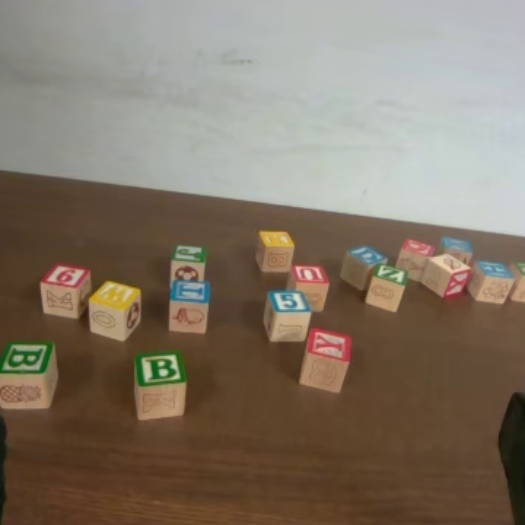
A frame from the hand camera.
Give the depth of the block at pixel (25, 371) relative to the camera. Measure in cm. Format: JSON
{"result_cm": 28.3}
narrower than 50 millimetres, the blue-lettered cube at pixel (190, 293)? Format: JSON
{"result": true}
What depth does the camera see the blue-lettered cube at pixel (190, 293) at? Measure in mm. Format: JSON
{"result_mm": 371}
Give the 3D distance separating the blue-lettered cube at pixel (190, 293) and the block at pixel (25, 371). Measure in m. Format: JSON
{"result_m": 0.133}
